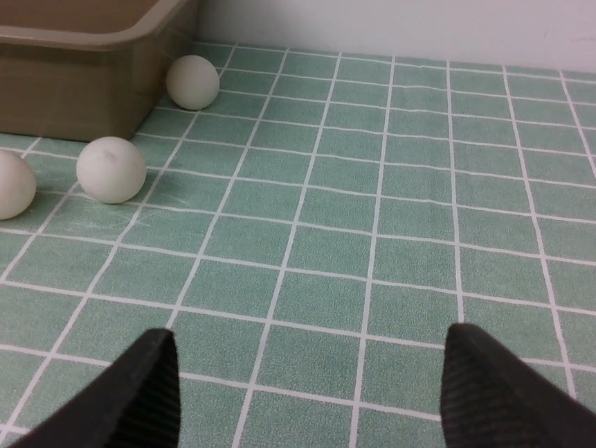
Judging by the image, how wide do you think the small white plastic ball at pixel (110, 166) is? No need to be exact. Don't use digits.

Four centimetres

